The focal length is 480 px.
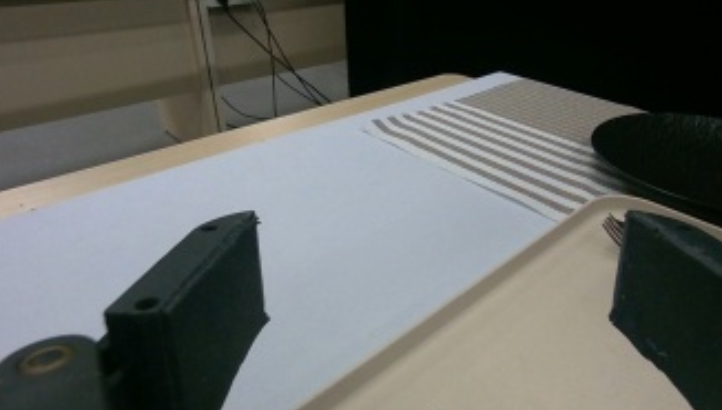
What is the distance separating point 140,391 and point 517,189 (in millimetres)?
376

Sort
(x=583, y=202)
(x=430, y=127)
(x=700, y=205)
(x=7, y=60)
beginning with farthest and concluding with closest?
(x=7, y=60) → (x=430, y=127) → (x=583, y=202) → (x=700, y=205)

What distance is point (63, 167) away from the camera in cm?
184.6

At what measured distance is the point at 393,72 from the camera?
1.320 meters

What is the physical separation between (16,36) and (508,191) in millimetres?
1309

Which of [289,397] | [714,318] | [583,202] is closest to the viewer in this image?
[714,318]

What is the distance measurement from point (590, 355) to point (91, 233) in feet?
1.112

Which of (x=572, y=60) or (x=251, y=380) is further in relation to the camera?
(x=572, y=60)

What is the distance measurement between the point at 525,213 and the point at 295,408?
24.1 centimetres

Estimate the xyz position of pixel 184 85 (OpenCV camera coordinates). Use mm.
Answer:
(-529, -363, 1500)

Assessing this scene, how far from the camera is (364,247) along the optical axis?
13.40 inches

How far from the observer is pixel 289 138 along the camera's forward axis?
508 mm

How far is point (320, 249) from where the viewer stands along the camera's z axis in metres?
0.340

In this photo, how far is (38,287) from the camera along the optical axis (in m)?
0.309

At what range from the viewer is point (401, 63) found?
4.195ft

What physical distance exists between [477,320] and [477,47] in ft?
3.129

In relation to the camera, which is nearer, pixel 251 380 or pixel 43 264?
pixel 251 380

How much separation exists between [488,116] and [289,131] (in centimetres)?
23.2

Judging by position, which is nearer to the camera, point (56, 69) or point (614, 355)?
point (614, 355)

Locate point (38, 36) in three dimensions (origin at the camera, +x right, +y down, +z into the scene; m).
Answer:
(-0.788, -0.414, 1.242)

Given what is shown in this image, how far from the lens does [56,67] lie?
1.289m

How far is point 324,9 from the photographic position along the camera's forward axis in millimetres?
1686

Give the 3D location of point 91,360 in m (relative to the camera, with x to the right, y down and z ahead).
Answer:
(-0.034, 0.020, 0.065)
